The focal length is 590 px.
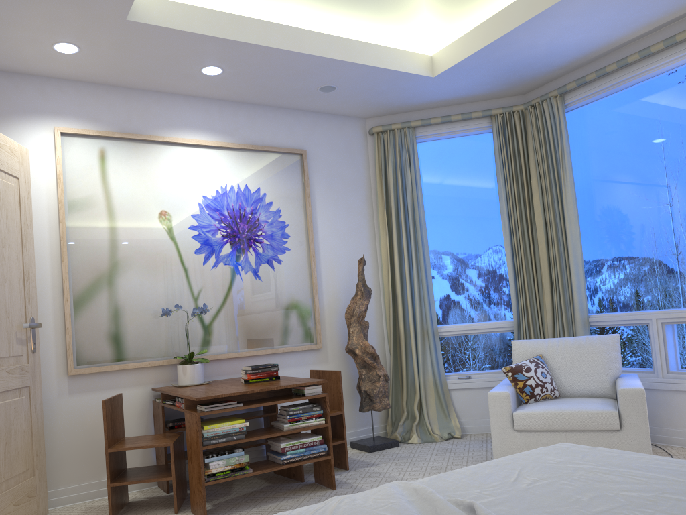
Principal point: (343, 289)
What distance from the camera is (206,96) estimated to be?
4.00m

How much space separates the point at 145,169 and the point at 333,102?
1.43m

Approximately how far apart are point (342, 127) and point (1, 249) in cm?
258

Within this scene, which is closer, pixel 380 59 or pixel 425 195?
pixel 380 59

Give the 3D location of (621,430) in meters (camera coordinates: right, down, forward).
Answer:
(1.44, 0.73, 3.07)

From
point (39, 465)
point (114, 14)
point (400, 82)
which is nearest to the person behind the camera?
point (114, 14)

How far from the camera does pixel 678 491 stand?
3.86 ft

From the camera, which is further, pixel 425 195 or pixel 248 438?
pixel 425 195

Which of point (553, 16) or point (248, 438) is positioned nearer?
point (248, 438)

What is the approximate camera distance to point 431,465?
11.9ft

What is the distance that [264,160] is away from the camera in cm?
421

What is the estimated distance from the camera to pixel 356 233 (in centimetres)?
456

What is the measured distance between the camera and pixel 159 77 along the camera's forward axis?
366cm

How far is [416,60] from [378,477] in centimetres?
266

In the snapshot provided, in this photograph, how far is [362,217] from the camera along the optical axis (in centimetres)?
461

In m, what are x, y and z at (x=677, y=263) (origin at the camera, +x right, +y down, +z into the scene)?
(2.04, -0.16, 3.61)

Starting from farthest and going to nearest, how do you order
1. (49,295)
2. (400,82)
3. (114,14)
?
1. (400,82)
2. (49,295)
3. (114,14)

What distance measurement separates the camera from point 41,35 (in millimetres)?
3052

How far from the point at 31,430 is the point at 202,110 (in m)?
2.25

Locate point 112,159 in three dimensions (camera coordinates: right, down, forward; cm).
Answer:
(-143, -80, 367)

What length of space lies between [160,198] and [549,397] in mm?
2687

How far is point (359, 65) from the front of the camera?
12.2 feet

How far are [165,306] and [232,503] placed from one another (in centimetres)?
131
